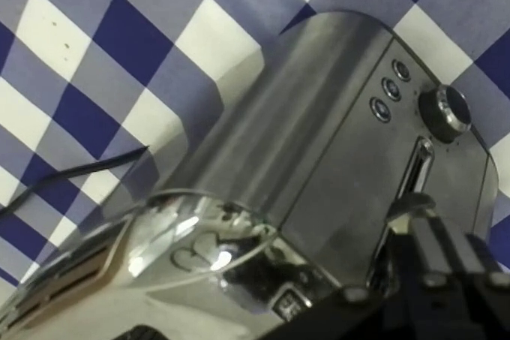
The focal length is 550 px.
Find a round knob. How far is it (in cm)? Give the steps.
Location: (445, 109)
Endpoints: (434, 89), (457, 136)
Size in pixels = sqrt((457 - 434)^2 + (136 - 89)^2) = 52 px
Actual size: about 2.5 cm
Depth = focal length * actual size / size in pixels = 550 * 2.5 / 52 = 26.4 cm
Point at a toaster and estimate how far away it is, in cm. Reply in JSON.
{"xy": [235, 230], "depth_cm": 17.3}
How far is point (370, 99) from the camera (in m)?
0.24
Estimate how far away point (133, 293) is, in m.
0.17
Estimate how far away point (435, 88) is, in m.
0.29
